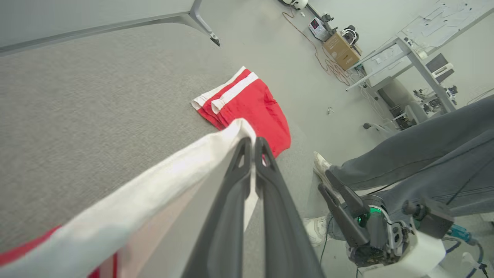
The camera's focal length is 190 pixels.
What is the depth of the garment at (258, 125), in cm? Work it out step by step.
Real span ≈ 16.0 cm
Endpoints: (219, 86), (283, 150)
Span in pixels = √((283 − 219)² + (150 − 86)²) = 91 px
Distance from the camera = focal length × real span ÷ span in pixels = 190 × 16.0 ÷ 91 = 33.4 cm
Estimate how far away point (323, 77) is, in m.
2.116
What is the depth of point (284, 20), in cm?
235.4
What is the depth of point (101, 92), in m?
0.234
